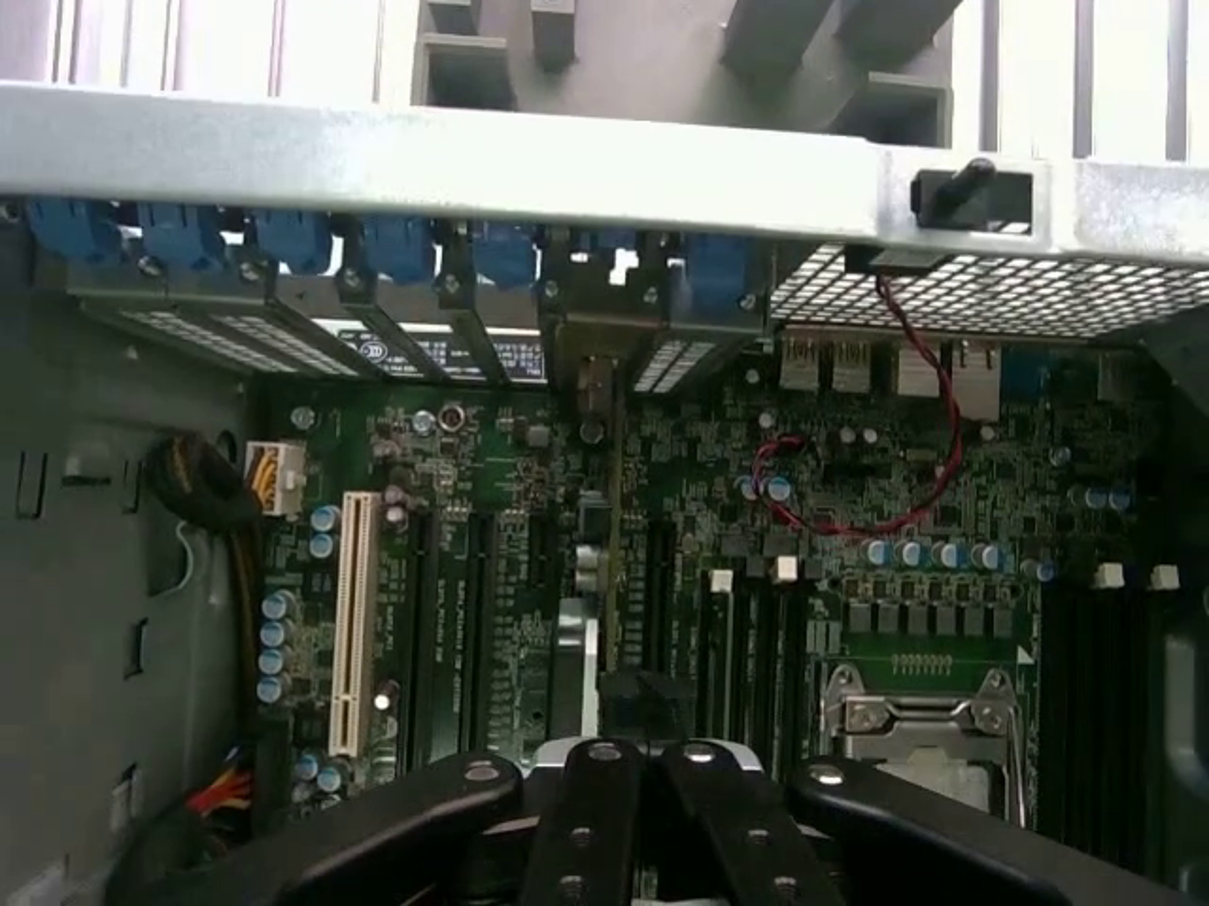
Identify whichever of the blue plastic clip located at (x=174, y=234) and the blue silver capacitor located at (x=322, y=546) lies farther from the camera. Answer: Probably the blue silver capacitor.
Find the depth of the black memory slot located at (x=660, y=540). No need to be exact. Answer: It's roughly 26 cm from the lens.
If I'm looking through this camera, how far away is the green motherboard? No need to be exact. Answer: The depth is 26 cm.
